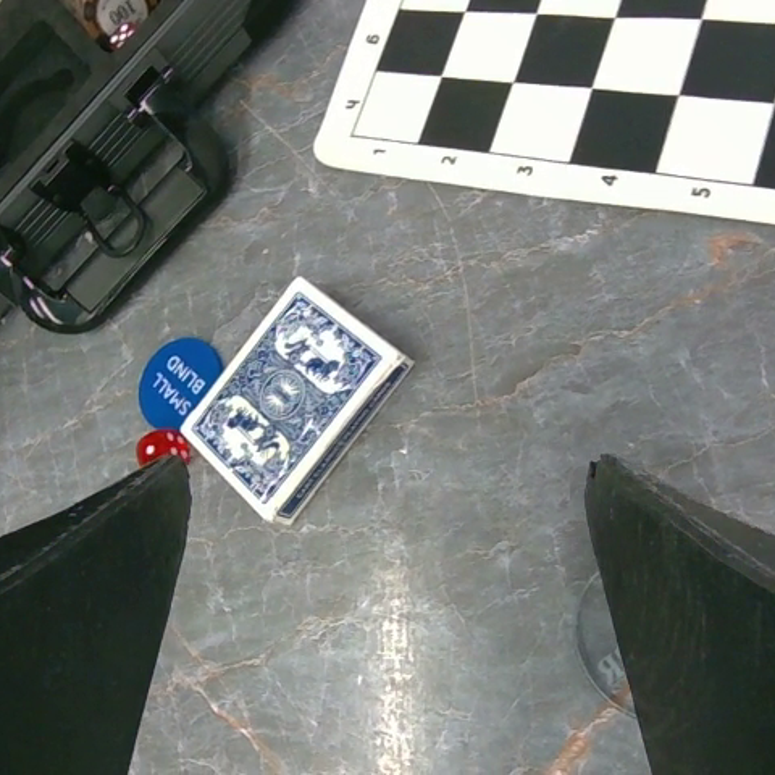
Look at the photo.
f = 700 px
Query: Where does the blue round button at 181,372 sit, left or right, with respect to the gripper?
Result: left
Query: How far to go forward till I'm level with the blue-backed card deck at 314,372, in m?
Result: approximately 0.114 m
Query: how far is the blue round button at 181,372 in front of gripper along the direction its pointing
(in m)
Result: approximately 0.143 m
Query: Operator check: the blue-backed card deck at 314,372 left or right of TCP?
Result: left
